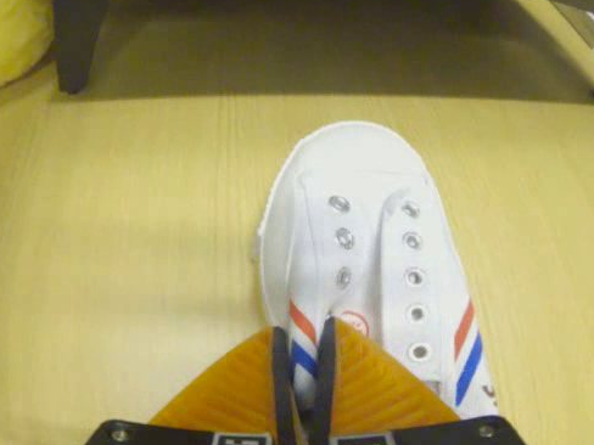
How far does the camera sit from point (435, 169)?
0.724ft

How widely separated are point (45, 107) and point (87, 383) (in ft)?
0.65

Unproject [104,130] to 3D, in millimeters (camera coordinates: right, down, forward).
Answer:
(-119, -59, 211)

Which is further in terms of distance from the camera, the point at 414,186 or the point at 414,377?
the point at 414,186

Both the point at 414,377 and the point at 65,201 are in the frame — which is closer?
the point at 414,377

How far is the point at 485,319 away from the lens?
0.18 meters

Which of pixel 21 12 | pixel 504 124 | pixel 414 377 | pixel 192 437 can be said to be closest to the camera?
pixel 192 437

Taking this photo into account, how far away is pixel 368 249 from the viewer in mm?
148

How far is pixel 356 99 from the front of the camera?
239 millimetres

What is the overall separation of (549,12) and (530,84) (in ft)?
0.72

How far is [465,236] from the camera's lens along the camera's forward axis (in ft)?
0.66

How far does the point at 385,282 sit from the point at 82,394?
15.1 centimetres

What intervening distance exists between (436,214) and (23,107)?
10.58 inches

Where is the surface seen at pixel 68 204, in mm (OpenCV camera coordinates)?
(-126, -6, 189)

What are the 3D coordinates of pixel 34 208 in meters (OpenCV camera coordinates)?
(-0.148, -0.001, 0.185)

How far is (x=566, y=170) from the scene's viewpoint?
23.2 centimetres

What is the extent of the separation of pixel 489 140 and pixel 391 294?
0.17m

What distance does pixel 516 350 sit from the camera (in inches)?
6.87

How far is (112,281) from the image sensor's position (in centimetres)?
17.5

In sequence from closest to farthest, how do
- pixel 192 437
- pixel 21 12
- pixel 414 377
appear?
pixel 192 437 < pixel 414 377 < pixel 21 12

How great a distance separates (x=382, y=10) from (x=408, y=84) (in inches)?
4.30

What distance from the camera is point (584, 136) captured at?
0.822 ft
